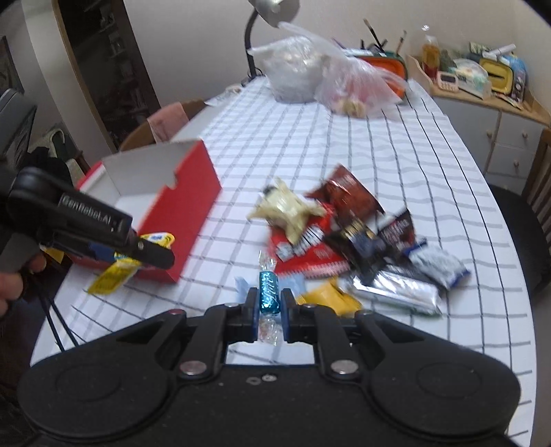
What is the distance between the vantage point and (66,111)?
1.350 meters

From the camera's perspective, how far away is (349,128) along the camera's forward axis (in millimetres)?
533

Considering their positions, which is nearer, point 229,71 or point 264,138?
point 264,138

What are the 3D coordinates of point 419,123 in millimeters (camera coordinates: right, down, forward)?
(370, -276, 514)

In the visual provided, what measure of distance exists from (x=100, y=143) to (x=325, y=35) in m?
1.955

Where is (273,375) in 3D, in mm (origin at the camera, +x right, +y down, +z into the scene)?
(1, 34, 55)

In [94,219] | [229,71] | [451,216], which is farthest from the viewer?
[229,71]

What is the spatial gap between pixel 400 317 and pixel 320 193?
0.191 metres

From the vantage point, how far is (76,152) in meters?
1.523

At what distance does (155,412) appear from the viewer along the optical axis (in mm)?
39

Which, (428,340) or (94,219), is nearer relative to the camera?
(428,340)

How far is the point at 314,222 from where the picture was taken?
12.37 inches

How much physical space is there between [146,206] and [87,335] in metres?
0.282

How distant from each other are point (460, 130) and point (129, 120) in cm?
357.4

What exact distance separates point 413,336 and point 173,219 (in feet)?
1.029

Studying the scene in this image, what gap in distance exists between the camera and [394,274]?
25.8 cm

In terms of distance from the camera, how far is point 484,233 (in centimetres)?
27.9

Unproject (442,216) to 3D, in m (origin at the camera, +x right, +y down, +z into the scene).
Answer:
(0.254, -0.027, 0.318)

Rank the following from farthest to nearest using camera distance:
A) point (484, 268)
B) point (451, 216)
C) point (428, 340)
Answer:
1. point (451, 216)
2. point (484, 268)
3. point (428, 340)

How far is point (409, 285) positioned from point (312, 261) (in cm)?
11.6

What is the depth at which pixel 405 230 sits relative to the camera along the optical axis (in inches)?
10.77

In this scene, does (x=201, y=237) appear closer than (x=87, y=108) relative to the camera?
Yes

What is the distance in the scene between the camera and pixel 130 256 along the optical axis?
0.150m
